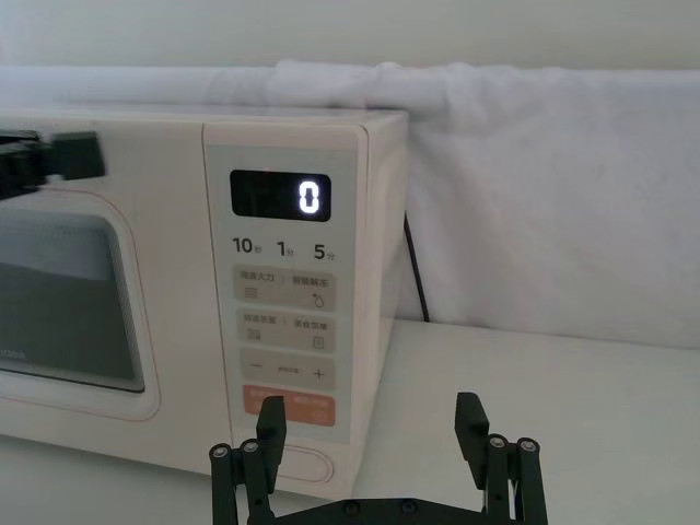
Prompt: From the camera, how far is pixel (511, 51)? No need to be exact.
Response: 502 mm or so.

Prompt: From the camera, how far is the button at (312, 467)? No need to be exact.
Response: 276 mm or so.

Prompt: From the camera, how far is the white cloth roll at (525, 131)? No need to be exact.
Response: 443 mm or so.

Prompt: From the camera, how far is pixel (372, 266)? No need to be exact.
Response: 257 mm or so.

